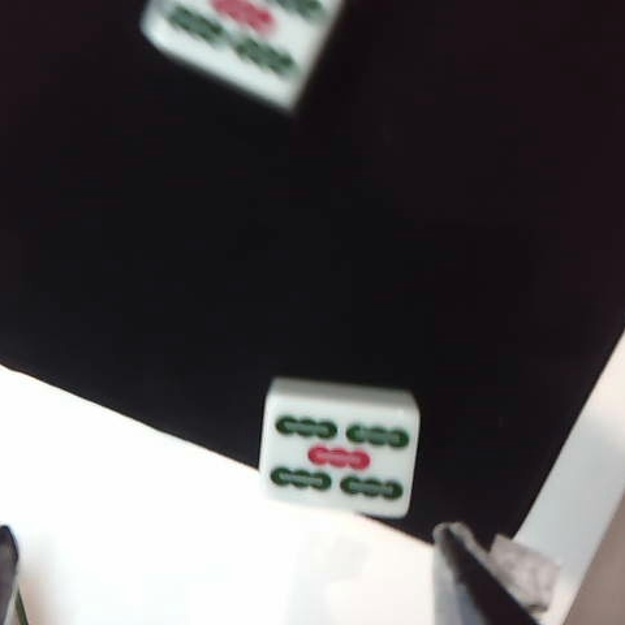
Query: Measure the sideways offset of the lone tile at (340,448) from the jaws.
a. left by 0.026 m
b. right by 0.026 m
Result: b
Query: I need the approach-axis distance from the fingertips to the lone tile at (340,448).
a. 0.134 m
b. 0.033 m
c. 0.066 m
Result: c
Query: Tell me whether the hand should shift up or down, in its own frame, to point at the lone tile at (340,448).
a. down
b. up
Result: a
